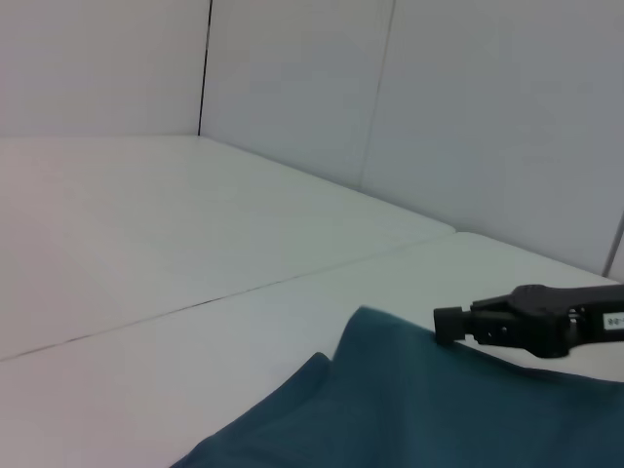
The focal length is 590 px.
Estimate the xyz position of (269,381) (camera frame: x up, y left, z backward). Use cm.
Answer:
(-9.7, 2.4, -40.1)

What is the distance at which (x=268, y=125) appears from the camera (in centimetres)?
106.9

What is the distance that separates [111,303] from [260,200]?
1.237ft

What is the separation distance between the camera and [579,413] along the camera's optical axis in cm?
41.4

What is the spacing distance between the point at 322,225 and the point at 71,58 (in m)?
0.50

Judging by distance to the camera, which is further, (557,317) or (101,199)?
(101,199)

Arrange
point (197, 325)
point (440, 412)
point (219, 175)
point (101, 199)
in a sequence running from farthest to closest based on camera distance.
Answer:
point (219, 175)
point (101, 199)
point (197, 325)
point (440, 412)

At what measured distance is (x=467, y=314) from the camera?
0.45 metres

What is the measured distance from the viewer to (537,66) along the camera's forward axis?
2.487 feet

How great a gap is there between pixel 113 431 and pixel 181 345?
102 mm

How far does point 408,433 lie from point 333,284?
0.758ft

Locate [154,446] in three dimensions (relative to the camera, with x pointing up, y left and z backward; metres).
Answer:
(-0.113, 0.082, -0.325)

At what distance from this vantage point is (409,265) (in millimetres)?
665

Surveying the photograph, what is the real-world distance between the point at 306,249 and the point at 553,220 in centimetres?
33.8

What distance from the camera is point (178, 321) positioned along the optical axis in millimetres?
460

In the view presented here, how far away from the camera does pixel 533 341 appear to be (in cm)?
41.4

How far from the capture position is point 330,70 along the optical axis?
96.6cm

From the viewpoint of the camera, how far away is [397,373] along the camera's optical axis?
1.370 feet

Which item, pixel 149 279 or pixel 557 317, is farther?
pixel 149 279

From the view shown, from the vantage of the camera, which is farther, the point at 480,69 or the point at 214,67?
the point at 214,67

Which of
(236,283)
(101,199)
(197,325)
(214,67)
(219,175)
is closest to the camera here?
(197,325)

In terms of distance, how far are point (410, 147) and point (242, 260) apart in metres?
0.40

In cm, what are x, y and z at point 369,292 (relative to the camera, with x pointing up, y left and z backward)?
(-5.2, -6.1, -57.4)
